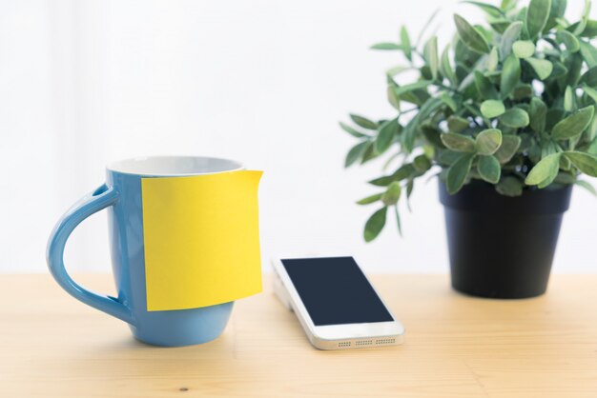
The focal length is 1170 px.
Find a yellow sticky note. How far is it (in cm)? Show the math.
Location: (200, 239)
Edges: (185, 308), (216, 173)
Size in pixels = sqrt((216 - 185)**2 + (308 - 173)**2) = 139 px
Real size ~ 7.9 cm
Depth = focal length * real size / size in pixels = 1170 * 7.9 / 139 = 66.5 cm
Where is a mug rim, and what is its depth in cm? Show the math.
Location: (139, 159)
Edges: (106, 167), (242, 165)
Size in pixels = sqrt((242 - 106)**2 + (167 - 165)**2) = 136 px
Real size ~ 8.2 cm
Depth = focal length * real size / size in pixels = 1170 * 8.2 / 136 = 70.5 cm
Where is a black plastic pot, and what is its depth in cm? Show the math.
Location: (503, 239)
Edges: (450, 256), (567, 208)
Size in pixels = sqrt((567 - 450)**2 + (256 - 208)**2) = 126 px
Real size ~ 8.5 cm
Depth = focal length * real size / size in pixels = 1170 * 8.5 / 126 = 78.9 cm
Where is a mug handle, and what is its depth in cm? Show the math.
Location: (58, 252)
Edges: (76, 203), (91, 306)
Size in pixels = sqrt((91 - 76)**2 + (306 - 203)**2) = 104 px
Real size ~ 5.9 cm
Depth = focal length * real size / size in pixels = 1170 * 5.9 / 104 = 66.4 cm
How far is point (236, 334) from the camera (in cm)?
72.0
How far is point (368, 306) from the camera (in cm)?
72.8
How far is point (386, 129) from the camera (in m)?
0.783
